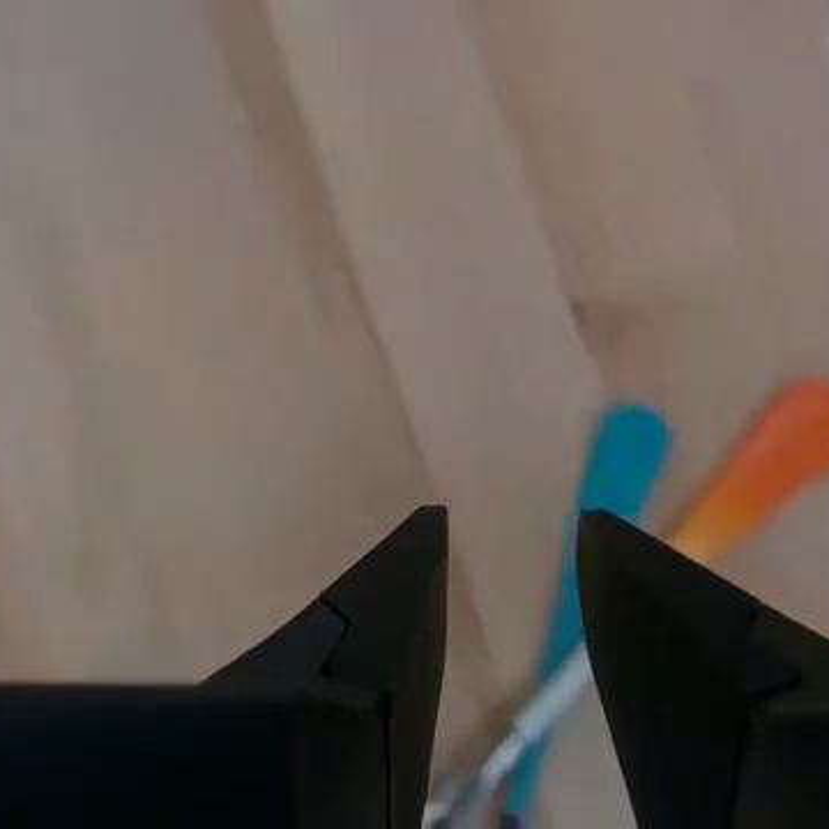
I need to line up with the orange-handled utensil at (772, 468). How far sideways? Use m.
Right: 0.067 m.

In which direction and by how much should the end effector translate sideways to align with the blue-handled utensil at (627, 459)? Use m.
Right: 0.031 m.

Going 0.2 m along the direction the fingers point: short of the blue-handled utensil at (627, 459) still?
No.

